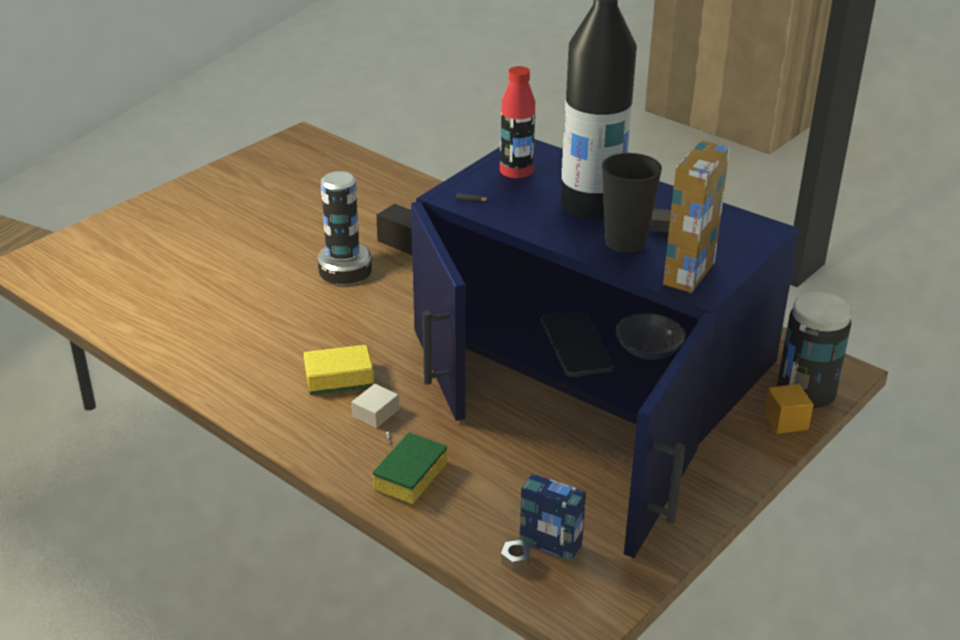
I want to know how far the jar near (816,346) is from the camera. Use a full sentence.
The z-distance from the camera to the jar near (816,346) is 5.5 feet.
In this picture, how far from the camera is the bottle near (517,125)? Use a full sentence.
Relative to the camera, the bottle near (517,125) sits at a depth of 5.8 feet.
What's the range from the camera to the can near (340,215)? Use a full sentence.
The can near (340,215) lies at roughly 6.4 feet from the camera.
